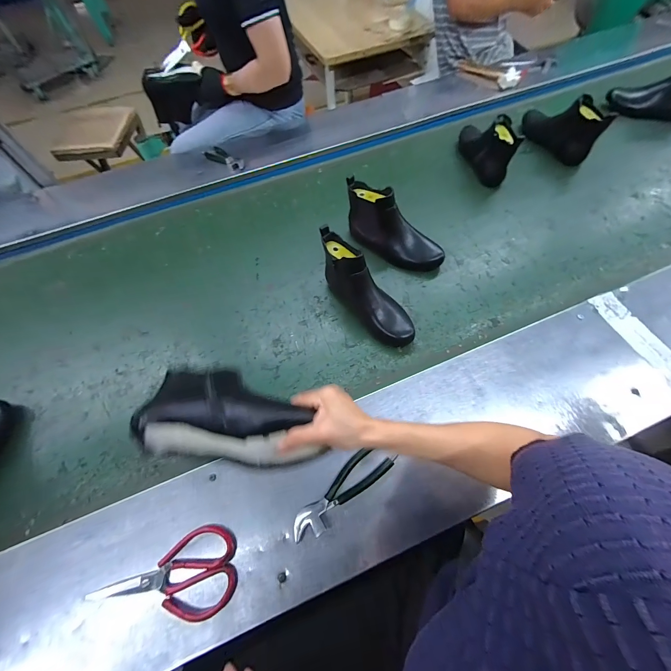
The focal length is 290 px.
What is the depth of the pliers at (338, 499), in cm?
45.1
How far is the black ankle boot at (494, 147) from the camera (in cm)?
81.8
